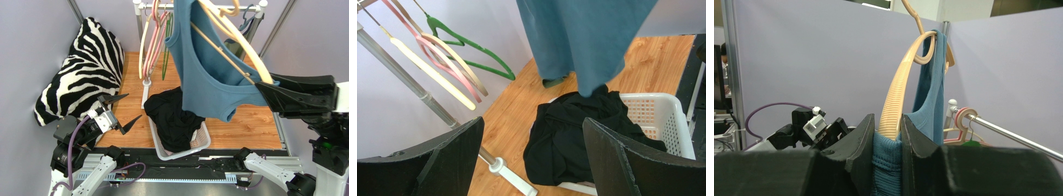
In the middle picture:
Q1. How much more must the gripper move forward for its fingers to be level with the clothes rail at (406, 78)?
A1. 18.4 cm

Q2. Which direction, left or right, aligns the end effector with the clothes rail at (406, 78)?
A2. left

